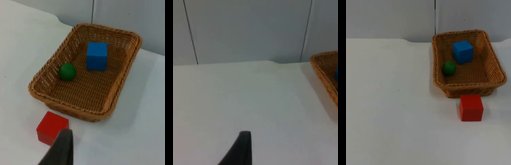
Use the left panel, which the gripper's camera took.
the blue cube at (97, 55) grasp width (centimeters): 4.9
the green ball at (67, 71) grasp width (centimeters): 4.4
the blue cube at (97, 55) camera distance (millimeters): 574
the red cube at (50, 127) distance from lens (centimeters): 46.3
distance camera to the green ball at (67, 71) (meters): 0.569
